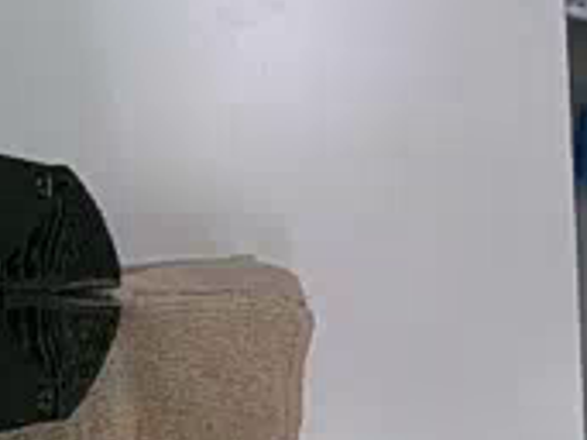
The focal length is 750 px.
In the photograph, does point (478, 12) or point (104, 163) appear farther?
point (478, 12)

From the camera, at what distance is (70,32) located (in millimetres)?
254

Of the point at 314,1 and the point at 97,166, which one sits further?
the point at 314,1

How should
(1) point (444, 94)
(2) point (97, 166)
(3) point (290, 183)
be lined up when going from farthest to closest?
(1) point (444, 94)
(3) point (290, 183)
(2) point (97, 166)

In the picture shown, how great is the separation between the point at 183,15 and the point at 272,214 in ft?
0.263

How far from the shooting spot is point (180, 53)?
279 millimetres

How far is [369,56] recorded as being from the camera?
33.6cm

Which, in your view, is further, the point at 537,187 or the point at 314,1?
the point at 537,187

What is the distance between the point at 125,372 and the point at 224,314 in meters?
0.039

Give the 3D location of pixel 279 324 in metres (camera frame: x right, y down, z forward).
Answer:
(-0.005, 0.038, 0.271)

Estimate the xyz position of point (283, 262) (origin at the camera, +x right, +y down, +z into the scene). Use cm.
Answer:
(-0.4, 1.8, 30.2)

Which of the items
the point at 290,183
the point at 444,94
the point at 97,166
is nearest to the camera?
the point at 97,166

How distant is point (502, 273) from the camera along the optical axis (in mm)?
388

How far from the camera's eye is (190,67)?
0.281 meters

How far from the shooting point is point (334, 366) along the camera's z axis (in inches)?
12.50

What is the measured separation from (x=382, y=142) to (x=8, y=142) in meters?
0.161

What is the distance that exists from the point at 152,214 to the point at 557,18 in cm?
27.8

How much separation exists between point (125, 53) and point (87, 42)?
0.044 ft

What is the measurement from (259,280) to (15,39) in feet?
0.360

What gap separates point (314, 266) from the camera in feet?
1.026

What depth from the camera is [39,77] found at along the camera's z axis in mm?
247

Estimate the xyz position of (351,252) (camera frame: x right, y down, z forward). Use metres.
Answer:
(0.026, 0.015, 0.325)

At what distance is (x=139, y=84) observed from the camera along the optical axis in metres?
0.268
